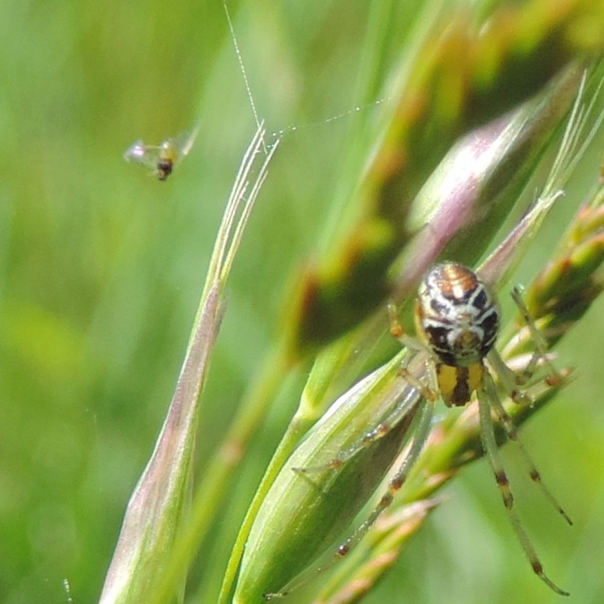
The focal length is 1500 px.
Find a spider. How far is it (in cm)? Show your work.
Pixel: (462, 378)
Edges: (447, 262), (551, 589)
Span in the image = sqrt((551 - 447)^2 + (589 - 262)^2) = 343 px
Real span: about 1.1 cm
Distance from the camera = focal length * real span / span in the image = 1500 * 1.1 / 343 = 4.8 cm
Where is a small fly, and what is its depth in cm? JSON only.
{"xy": [161, 153], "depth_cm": 5.4}
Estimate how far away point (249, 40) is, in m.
0.069
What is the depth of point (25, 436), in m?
0.070
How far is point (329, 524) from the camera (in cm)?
3.7
